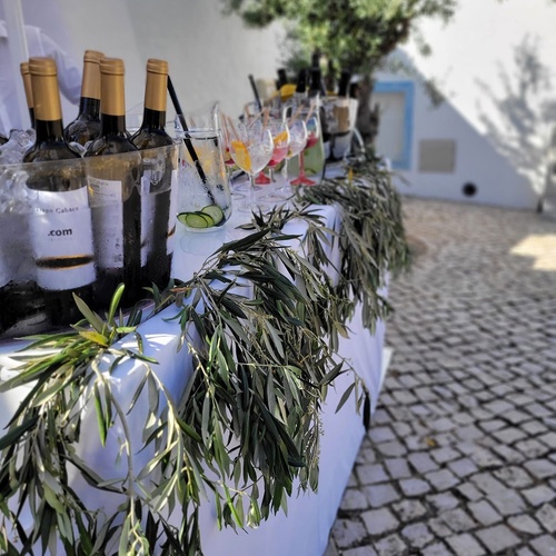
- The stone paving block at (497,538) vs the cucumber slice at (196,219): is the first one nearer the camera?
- No.
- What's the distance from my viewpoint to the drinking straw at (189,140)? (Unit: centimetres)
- 130.8 centimetres.
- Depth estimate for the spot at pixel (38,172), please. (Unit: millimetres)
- 985 millimetres.
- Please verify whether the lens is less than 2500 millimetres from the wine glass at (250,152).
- Yes.
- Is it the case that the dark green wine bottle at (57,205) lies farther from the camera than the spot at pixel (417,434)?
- No.
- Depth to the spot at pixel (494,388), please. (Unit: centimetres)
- 226.5 centimetres.
